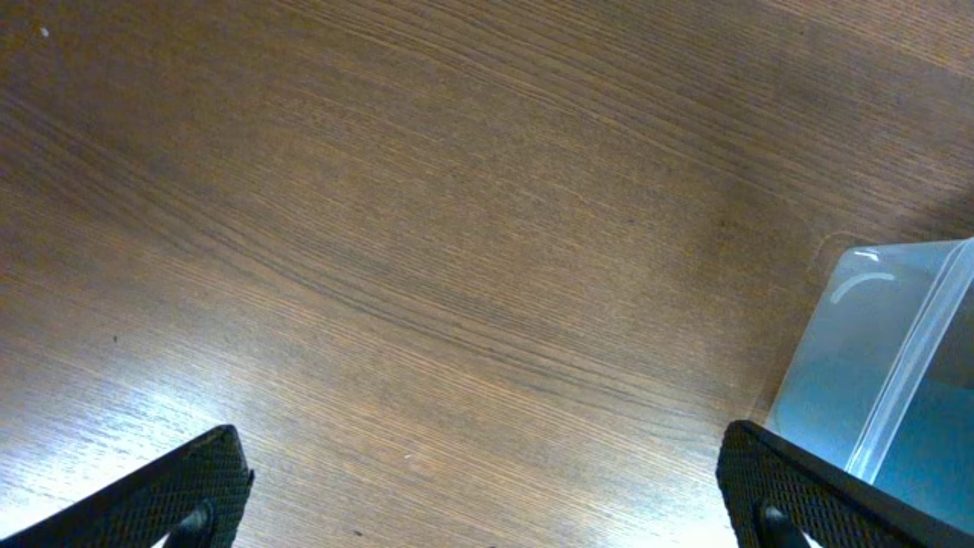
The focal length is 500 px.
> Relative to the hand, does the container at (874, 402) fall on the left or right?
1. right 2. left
1.
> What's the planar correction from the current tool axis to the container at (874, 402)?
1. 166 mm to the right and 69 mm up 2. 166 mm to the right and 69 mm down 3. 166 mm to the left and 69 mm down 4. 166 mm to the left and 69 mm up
2.
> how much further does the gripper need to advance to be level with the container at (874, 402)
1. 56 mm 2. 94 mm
2.
